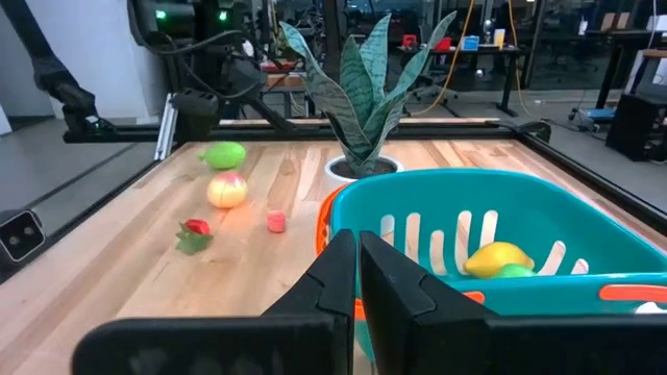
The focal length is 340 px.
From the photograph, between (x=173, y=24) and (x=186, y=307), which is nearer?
(x=186, y=307)

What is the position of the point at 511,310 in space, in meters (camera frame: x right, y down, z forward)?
(0.101, 0.070, 0.191)

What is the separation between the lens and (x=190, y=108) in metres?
0.477

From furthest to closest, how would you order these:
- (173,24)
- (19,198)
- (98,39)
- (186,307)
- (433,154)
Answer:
1. (98,39)
2. (19,198)
3. (433,154)
4. (173,24)
5. (186,307)

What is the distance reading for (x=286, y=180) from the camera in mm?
558

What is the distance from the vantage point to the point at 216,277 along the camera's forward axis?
1.161ft

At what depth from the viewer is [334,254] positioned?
8.5 cm

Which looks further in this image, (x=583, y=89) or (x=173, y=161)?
(x=583, y=89)

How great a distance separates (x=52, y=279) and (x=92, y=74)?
11.804 ft

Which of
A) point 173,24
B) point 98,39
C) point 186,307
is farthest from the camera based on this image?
point 98,39

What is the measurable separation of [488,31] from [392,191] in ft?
11.743

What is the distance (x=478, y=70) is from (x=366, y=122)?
3.715 m

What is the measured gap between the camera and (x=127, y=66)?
313.7 centimetres

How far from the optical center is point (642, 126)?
2394 mm

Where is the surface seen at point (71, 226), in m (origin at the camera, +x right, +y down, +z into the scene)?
(-0.322, 0.048, 0.414)

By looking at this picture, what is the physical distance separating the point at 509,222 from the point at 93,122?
29.83 inches

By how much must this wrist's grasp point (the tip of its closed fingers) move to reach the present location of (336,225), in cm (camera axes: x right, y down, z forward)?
(-0.8, 0.8, 13.2)

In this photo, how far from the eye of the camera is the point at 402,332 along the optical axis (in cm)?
6.2

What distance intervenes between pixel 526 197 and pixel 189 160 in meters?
0.561

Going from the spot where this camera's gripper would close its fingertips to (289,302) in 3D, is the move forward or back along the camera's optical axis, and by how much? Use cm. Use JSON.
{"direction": "back", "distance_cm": 4.6}

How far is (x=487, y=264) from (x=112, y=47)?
12.358 feet

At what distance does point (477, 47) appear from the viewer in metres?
3.131

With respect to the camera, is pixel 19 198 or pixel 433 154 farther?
pixel 19 198

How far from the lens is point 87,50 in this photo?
3.061 metres

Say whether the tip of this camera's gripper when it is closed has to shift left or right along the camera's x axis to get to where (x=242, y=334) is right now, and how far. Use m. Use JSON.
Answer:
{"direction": "left", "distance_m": 0.020}

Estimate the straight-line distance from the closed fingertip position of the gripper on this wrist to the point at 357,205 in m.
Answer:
0.183

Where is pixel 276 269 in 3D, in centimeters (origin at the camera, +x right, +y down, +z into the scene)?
(-6.1, 8.9, 36.8)
